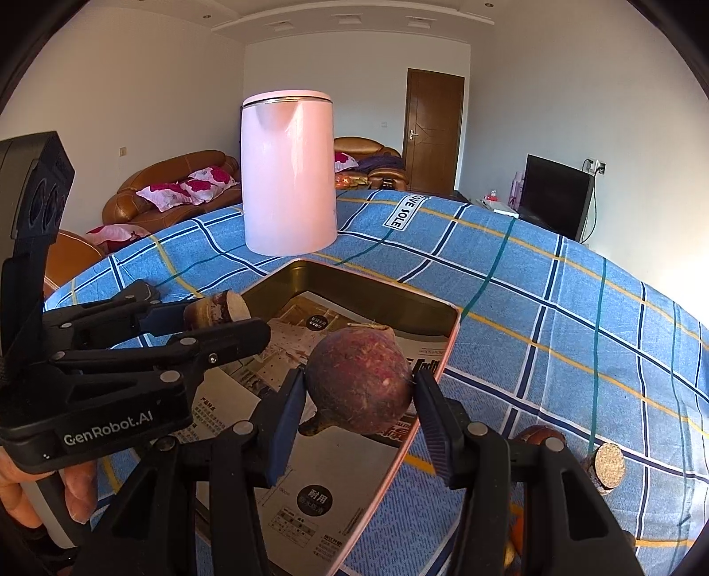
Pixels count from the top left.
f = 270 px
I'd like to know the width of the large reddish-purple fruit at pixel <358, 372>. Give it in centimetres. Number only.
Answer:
4.4
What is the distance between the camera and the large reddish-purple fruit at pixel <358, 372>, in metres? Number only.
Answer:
0.102
